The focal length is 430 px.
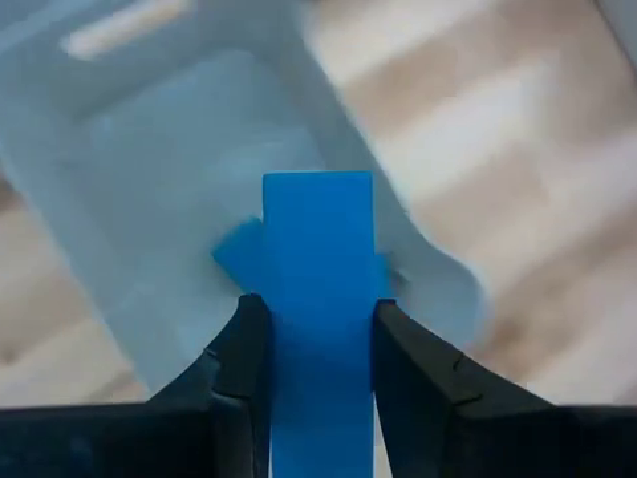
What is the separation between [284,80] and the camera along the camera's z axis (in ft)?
0.796

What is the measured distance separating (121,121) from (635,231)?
0.334 meters

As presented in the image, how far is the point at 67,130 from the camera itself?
21.1 cm

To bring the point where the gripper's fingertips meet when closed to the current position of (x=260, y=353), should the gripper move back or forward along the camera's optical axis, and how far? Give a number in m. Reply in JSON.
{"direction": "back", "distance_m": 0.035}

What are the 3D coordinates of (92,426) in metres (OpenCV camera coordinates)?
(-0.019, 0.016, 0.034)

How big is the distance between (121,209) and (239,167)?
6.9 centimetres

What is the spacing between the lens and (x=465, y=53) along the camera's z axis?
0.926 ft

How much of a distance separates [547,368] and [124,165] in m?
0.285

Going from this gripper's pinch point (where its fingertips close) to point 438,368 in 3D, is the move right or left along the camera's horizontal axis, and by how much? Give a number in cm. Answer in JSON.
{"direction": "right", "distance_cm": 1.8}

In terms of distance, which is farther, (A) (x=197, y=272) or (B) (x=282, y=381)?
(A) (x=197, y=272)

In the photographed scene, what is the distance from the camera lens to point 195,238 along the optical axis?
9.25 inches

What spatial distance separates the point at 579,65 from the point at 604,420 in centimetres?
33.1

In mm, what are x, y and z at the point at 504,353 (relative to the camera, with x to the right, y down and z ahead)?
(116, 72, 276)

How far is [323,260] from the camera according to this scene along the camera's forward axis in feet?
0.308

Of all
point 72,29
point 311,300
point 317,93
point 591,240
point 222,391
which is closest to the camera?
point 222,391

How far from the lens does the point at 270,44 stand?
0.230m

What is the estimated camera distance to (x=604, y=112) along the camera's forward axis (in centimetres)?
30.3

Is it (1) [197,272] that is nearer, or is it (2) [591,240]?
(1) [197,272]

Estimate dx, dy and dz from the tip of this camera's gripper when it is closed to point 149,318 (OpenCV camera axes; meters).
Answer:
(-0.087, 0.019, 0.099)

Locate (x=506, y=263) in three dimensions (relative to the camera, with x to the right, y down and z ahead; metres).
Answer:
(0.118, 0.016, 0.280)

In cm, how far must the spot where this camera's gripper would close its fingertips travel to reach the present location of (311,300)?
1.7

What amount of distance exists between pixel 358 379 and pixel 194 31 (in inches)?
7.53

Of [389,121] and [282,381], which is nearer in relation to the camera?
[282,381]

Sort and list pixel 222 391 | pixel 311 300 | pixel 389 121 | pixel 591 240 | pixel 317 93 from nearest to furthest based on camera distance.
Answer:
1. pixel 222 391
2. pixel 311 300
3. pixel 317 93
4. pixel 389 121
5. pixel 591 240

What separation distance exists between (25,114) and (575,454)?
208 millimetres

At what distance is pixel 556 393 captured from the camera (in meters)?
0.283

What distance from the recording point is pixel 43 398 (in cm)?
21.4
